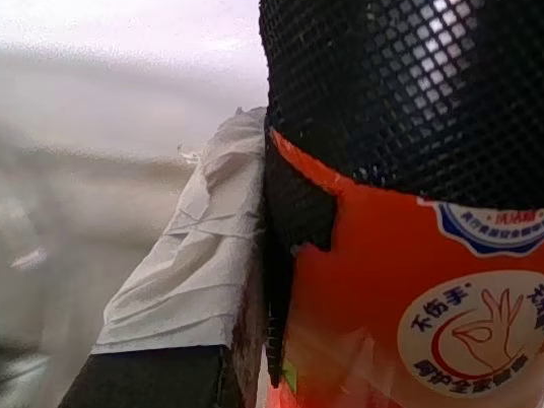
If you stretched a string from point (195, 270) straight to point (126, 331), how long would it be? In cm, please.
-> 1.4 centimetres
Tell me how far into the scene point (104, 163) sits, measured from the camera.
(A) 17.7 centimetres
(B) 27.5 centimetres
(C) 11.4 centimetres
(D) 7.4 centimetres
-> (B) 27.5 centimetres
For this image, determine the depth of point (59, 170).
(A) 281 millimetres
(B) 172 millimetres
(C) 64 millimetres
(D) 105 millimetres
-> (A) 281 millimetres
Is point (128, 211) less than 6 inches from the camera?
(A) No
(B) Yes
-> (A) No
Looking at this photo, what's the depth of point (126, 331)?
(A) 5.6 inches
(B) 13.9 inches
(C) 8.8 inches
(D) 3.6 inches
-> (D) 3.6 inches
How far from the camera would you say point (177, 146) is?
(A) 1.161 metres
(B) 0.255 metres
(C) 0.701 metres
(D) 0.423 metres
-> (B) 0.255 metres
